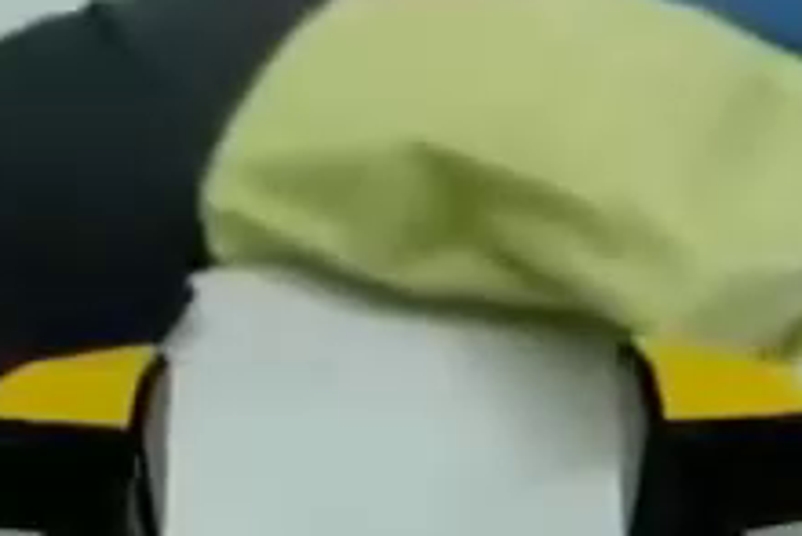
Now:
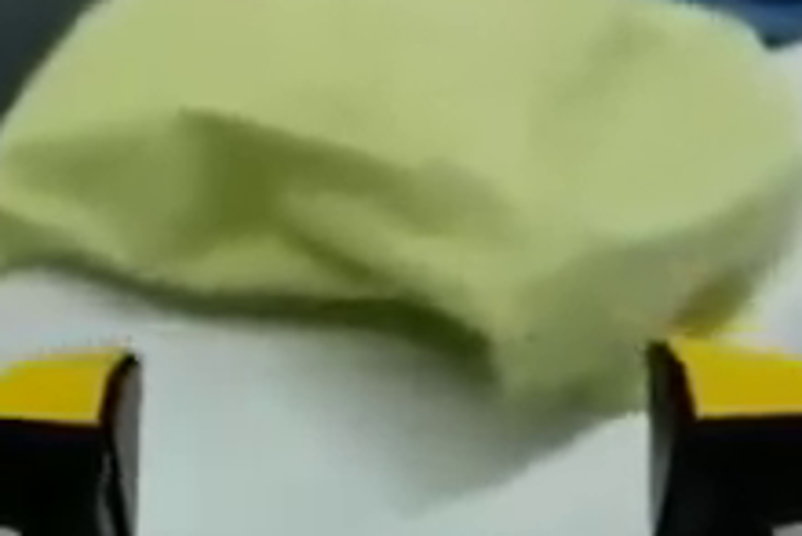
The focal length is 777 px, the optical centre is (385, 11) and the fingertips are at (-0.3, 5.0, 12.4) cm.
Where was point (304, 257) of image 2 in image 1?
[502, 269]
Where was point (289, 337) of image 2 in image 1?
[483, 335]
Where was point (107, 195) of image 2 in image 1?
[330, 203]
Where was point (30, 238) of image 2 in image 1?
[262, 236]
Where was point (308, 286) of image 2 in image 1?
[504, 293]
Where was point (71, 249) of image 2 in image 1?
[299, 249]
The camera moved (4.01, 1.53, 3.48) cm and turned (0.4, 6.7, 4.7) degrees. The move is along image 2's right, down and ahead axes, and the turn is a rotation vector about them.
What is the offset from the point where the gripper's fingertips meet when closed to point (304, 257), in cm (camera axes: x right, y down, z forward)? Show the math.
Same point in image 1: (502, 269)
Lens distortion: too large to triangulate
Estimated depth ≈ 22.8 cm
Right of the camera ≈ -2.5 cm
Down from the camera ≈ 7.5 cm
Offset = (right, down, depth) − fingertips = (-2.5, 7.5, 22.8) − (-0.3, 5.0, 12.4) = (-2.2, 2.5, 10.4) cm
Between the fingers? no
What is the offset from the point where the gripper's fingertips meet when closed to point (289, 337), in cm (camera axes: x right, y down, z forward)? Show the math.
Same point in image 1: (483, 335)
Lens distortion: too large to triangulate
Estimated depth ≈ 22.1 cm
Right of the camera ≈ -2.9 cm
Down from the camera ≈ 9.9 cm
Offset = (right, down, depth) − fingertips = (-2.9, 9.9, 22.1) − (-0.3, 5.0, 12.4) = (-2.6, 4.9, 9.7) cm
Between the fingers? no
